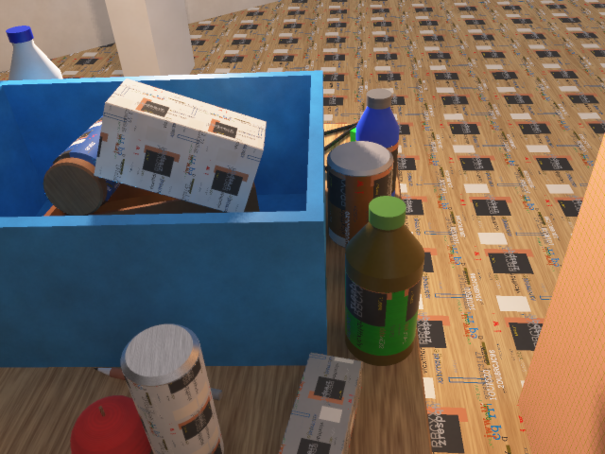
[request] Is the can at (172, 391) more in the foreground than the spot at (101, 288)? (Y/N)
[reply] Y.
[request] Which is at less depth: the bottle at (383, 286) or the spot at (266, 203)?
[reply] bottle at (383, 286)
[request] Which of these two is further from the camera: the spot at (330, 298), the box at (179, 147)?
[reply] spot at (330, 298)
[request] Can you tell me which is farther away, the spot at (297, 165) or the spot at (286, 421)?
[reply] spot at (297, 165)
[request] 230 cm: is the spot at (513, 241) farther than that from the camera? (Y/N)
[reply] N.
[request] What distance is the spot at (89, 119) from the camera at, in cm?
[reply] 68.5
